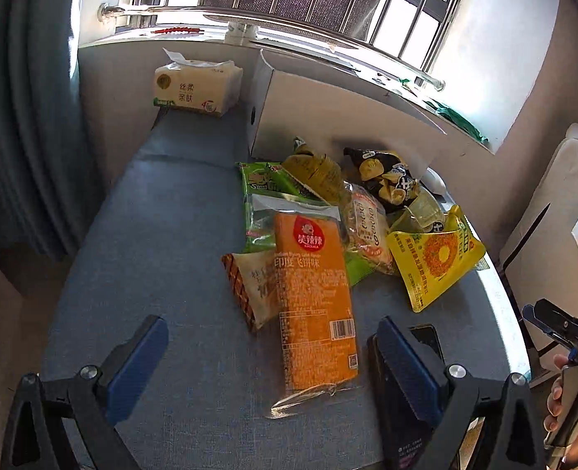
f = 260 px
I'd like to know which is nearer the camera: the small striped brown-and-white packet @ 250,288 or the black-and-yellow chip bag @ 383,176. Reply in plain English. -> The small striped brown-and-white packet is closest.
Say which is more distant from the camera: the spot at pixel 132,227 or the white cardboard box @ 321,114. Reply in plain English. -> That's the white cardboard box @ 321,114.
For this image, determine the depth of the green wrapper @ 263,183. Reply in plain English. -> I'd estimate 25.1 centimeters.
Is the camera more than 49 centimeters away from the spot at pixel 216,96? Write 1 for yes and 0 for no. -> 0
Which is at a greater distance from the camera, the blue fabric-covered tabletop @ 155,247 or the spot at pixel 416,227? Reply in plain English. -> My answer is the spot at pixel 416,227.
Out of the spot at pixel 172,312 and the spot at pixel 150,359, which is closer in? Reply in plain English. -> It's the spot at pixel 150,359.
How far would I have to move to get from the black-and-yellow chip bag @ 383,176 to the white cardboard box @ 321,114 in a straight line? Reply in plain English. -> Roughly 10.4 centimeters.
Quick sanity check: the spot at pixel 220,361 more than 6.1 centimeters out from the camera? Write 1 for yes and 0 for no. -> 1
